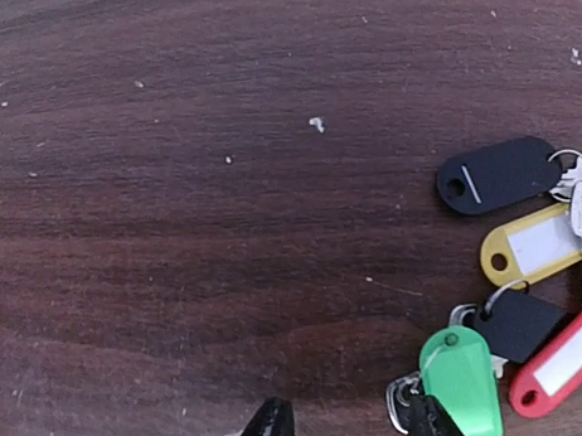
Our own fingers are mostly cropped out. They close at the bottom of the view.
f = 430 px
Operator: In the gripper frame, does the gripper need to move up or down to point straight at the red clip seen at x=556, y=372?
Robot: down
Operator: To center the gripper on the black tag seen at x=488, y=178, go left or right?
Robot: right
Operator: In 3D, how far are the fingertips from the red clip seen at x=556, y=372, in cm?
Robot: 8.0
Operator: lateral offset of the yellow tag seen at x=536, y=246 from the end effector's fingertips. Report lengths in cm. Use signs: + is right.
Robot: 6.5
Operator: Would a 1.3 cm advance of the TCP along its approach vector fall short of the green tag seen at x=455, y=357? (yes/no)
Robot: Yes
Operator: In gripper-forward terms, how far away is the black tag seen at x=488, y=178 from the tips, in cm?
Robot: 7.0
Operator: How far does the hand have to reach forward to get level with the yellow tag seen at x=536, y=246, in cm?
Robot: 5.6
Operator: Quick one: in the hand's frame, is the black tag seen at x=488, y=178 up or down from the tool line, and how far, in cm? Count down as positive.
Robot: -3.3
